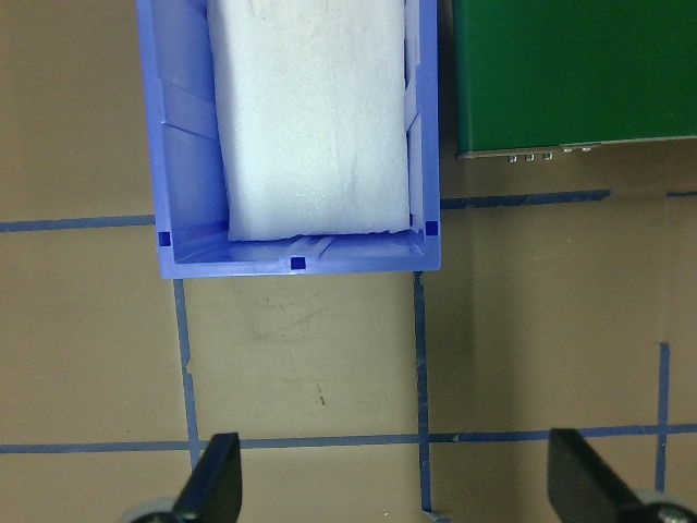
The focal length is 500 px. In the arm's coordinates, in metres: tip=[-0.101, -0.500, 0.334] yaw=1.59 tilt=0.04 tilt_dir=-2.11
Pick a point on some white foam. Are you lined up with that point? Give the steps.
White foam: pixel (310, 70)
Where the gripper would land: (378, 289)
Error right in the picture ≈ -0.056 m
Error up in the picture ≈ 0.200 m
Picture right, in the arm's axes = (cos(yaw), sin(yaw)) = (cos(1.59), sin(1.59)) = (-0.019, 1.000)
Picture up, in the arm's axes = (-sin(yaw), cos(yaw)) = (-1.000, -0.019)
Move = error right × picture right + error up × picture up = -0.056 × (-0.019, 1.000) + 0.200 × (-1.000, -0.019) = (-0.199, -0.060) m
Target = tip + move = (-0.101, -0.500) + (-0.199, -0.060) = (-0.300, -0.560) m
Length of the move = √((-0.199)² + (-0.060)²) = 0.208 m
Lined up (within 0.02 m)? 0.208 ≥ 0.02, so no
